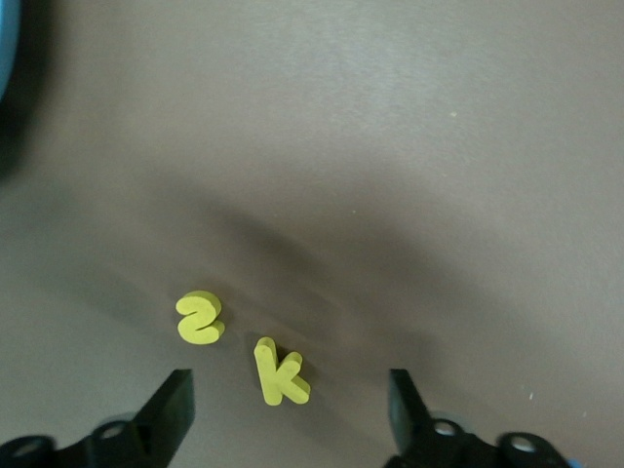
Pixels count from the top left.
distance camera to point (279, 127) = 15.8 centimeters.
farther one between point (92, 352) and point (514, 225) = Point (92, 352).
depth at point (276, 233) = 17.0 centimeters.
